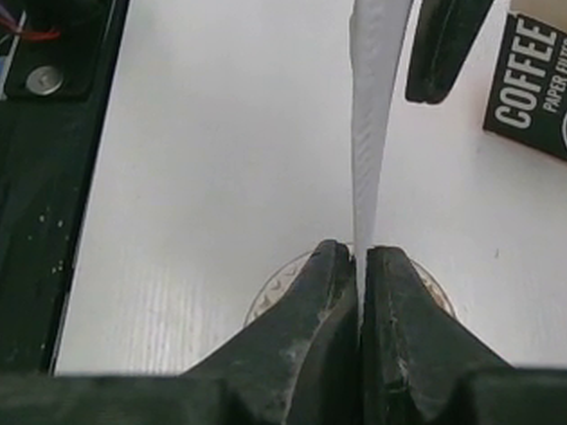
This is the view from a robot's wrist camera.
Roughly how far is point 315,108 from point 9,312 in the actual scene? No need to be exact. 27cm
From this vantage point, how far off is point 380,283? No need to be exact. 12cm
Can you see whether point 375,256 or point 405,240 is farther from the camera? point 405,240
